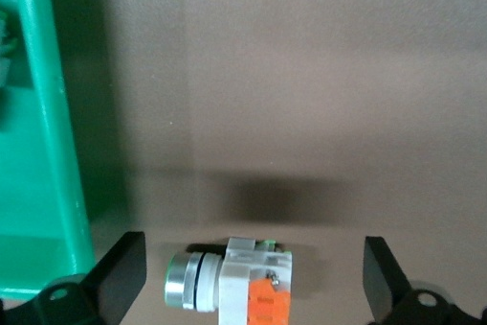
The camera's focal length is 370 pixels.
- Which direction, left or right, aligns the end effector with the green tray seen at (30, 235)? Tell me briefly.
- Left, that's it.
- What is the depth value of the green tray seen at (30, 235) (cm)? Tell me briefly.
- Looks like 20 cm.
